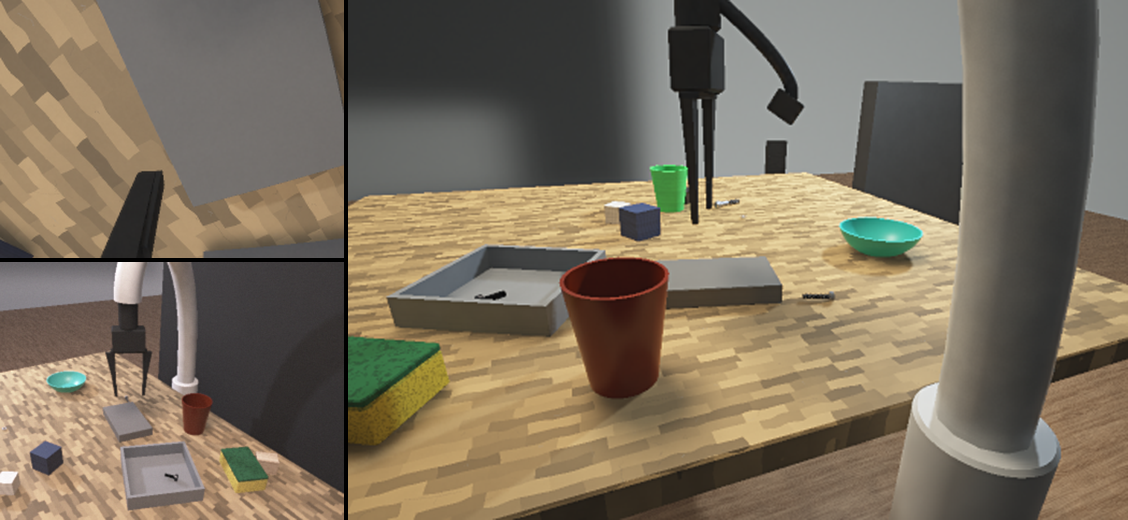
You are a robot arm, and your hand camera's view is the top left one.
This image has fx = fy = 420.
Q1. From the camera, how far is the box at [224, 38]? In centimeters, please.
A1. 17.7 centimeters.

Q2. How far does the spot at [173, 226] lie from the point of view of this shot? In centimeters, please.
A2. 26.6 centimeters.

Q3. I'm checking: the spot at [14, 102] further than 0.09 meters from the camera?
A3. Yes.

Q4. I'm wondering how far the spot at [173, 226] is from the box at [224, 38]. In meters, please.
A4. 0.137 meters.

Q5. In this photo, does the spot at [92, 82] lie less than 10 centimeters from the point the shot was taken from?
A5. No.

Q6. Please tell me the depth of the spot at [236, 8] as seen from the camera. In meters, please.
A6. 0.170 meters.

